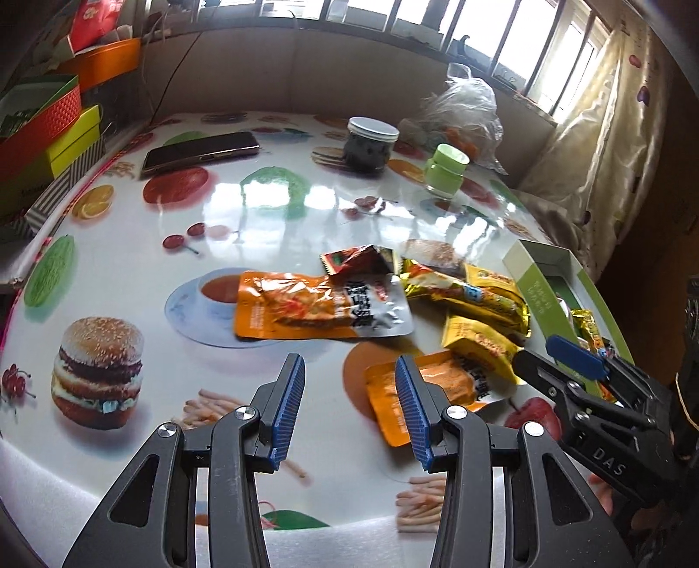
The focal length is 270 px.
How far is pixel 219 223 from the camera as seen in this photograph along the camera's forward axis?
21.9cm

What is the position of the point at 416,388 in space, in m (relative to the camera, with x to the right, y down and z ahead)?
(0.025, 0.035, 0.092)

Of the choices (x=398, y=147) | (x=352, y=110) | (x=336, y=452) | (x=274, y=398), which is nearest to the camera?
(x=274, y=398)

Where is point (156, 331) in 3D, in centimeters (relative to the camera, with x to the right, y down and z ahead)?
(-13.0, 2.6, 14.8)

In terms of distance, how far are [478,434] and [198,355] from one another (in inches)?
6.18

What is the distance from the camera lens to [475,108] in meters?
0.376

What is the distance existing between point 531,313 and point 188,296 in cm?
32.5

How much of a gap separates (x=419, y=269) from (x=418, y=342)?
0.060m

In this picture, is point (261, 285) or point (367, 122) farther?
point (367, 122)

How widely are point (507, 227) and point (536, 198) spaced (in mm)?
410

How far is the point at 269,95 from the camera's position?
17.01 inches

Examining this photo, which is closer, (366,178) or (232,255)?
(232,255)

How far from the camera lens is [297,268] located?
0.208 m

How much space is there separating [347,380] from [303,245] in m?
0.119

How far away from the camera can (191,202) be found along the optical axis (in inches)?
8.98

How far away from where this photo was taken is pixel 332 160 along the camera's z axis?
337 millimetres

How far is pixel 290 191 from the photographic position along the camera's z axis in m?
0.269

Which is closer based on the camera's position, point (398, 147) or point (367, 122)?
point (367, 122)

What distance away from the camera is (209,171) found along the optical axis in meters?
0.266

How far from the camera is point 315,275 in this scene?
0.207 metres

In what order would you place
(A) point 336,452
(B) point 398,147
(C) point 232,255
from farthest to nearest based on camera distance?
(B) point 398,147, (C) point 232,255, (A) point 336,452

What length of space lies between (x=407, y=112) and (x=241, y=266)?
54.5 cm

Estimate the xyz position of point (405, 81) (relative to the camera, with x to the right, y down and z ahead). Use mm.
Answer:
(128, -468, 447)
